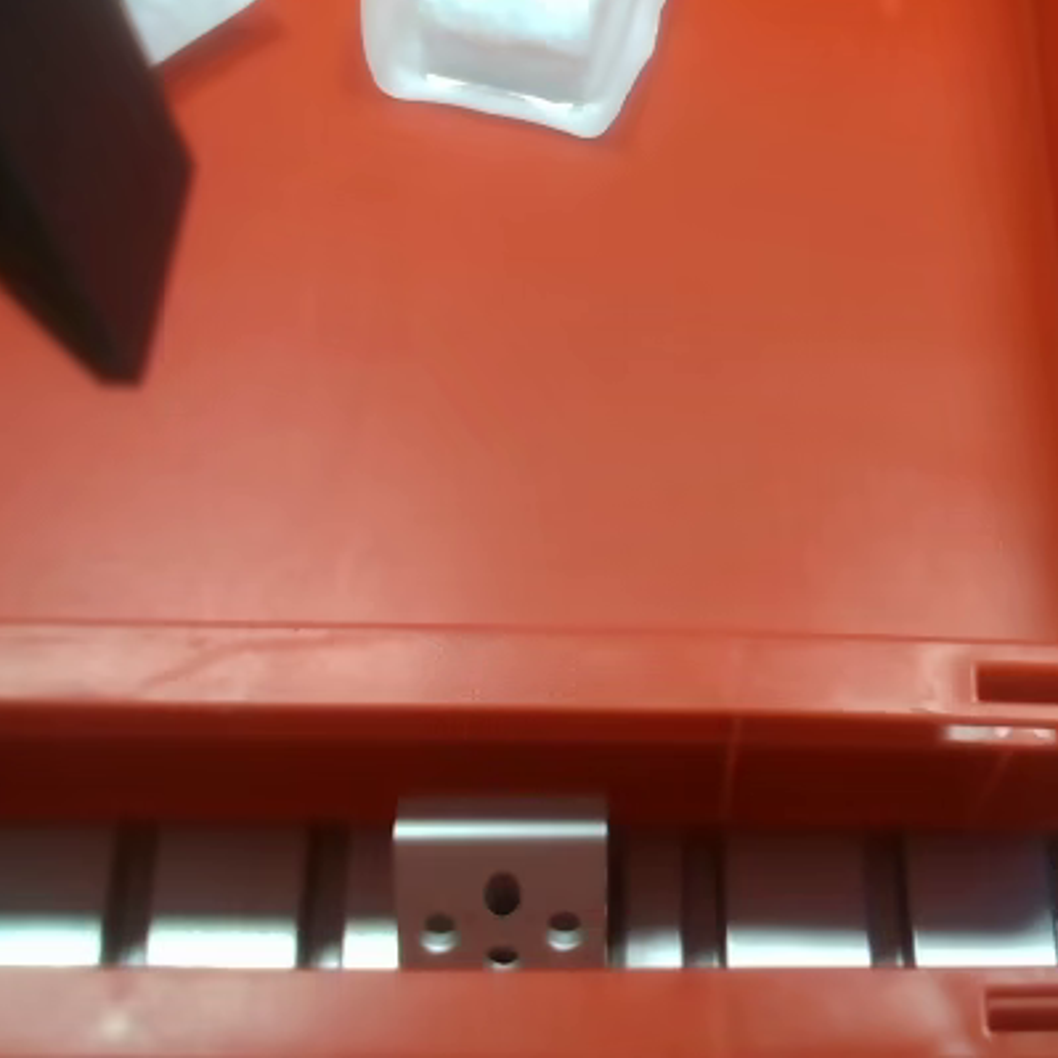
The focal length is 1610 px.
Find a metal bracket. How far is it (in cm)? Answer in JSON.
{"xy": [497, 873], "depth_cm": 31.3}
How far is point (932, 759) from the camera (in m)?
0.307
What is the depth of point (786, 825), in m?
0.348
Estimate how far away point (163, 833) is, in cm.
34.3
